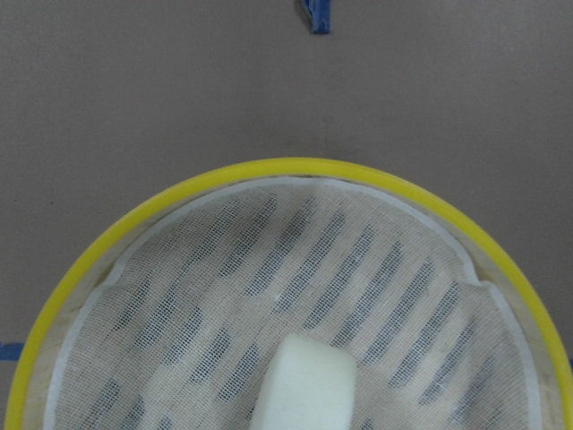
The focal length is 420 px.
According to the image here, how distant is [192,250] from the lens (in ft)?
0.64

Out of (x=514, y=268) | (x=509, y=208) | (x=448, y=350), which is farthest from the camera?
(x=509, y=208)

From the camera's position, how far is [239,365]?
19.4cm

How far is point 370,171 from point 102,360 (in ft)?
0.48

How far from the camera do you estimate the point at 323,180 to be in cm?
17.5

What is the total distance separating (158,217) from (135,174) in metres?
0.07

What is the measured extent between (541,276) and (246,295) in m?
0.15

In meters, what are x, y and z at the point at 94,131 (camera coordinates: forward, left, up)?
(0.228, 0.105, 0.047)

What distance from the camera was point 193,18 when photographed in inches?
9.02

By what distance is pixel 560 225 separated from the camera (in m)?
0.21

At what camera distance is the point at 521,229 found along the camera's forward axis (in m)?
0.21

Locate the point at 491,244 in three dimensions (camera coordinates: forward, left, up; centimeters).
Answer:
(16.3, -8.0, -1.1)

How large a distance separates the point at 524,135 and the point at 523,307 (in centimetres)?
10.0

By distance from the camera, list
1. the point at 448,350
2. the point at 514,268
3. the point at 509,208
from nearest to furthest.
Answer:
the point at 514,268 → the point at 448,350 → the point at 509,208

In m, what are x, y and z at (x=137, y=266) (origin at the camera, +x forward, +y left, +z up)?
(0.191, 0.069, -0.023)

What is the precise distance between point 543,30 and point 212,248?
0.21 m

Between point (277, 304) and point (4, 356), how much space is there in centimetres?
15.5

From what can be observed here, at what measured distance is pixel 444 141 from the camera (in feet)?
0.72

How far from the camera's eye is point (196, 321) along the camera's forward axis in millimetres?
195

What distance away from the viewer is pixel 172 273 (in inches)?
7.69

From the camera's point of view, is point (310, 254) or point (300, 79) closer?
point (310, 254)

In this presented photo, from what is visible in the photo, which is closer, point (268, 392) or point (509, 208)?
point (268, 392)

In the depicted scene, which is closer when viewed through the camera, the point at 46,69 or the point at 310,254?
the point at 310,254
